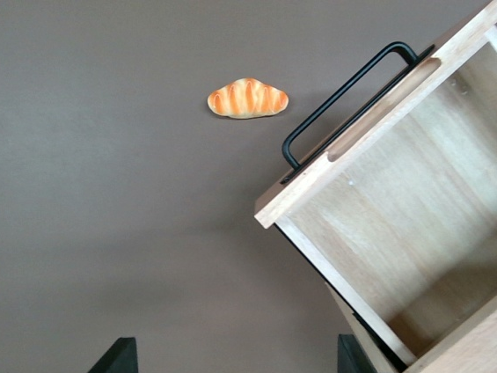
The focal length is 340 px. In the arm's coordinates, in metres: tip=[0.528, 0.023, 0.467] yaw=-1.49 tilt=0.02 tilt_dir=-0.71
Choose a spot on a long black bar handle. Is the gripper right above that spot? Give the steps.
Long black bar handle: at (399, 47)
Where the gripper would land: (249, 206)
Error right in the picture ≈ 0.156 m
Error up in the picture ≈ 0.189 m
Picture right, in the arm's axes = (cos(yaw), sin(yaw)) = (cos(-1.49), sin(-1.49)) = (0.081, -0.997)
Picture up, in the arm's axes = (-sin(yaw), cos(yaw)) = (0.997, 0.081)
Move = error right × picture right + error up × picture up = 0.156 × (0.081, -0.997) + 0.189 × (0.997, 0.081) = (0.201, -0.140) m
Goal = tip + move = (0.528, 0.023) + (0.201, -0.140) = (0.729, -0.117) m
Length of the move = √(0.201² + (-0.140)²) = 0.245 m
Lined up (within 0.02 m)? 0.245 ≥ 0.02, so no
